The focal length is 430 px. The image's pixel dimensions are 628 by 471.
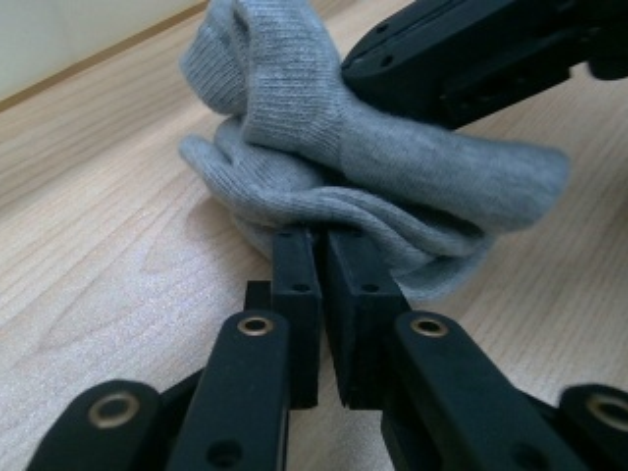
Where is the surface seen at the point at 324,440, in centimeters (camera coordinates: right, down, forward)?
(0.2, 4.7, 9.7)

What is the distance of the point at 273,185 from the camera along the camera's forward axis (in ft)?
0.291

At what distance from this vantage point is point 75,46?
0.141 metres

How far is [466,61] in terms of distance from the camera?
0.084 m

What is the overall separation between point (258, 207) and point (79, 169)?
74 millimetres

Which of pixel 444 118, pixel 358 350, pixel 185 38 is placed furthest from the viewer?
pixel 185 38

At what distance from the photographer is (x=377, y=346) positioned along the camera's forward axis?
7.0 centimetres

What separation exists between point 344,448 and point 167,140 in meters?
0.106

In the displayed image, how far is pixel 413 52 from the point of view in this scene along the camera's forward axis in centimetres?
8.4

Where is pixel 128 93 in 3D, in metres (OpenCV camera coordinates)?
(-0.067, -0.051, 0.148)

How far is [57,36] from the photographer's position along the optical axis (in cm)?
13.4

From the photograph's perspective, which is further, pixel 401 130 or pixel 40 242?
pixel 40 242

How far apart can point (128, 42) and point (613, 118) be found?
18.9cm

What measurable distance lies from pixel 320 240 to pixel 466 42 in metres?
0.047

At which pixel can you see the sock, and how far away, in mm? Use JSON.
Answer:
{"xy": [369, 177], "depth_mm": 87}

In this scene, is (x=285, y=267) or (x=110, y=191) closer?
(x=285, y=267)

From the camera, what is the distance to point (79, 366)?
0.097 meters

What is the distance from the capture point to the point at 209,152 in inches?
3.71
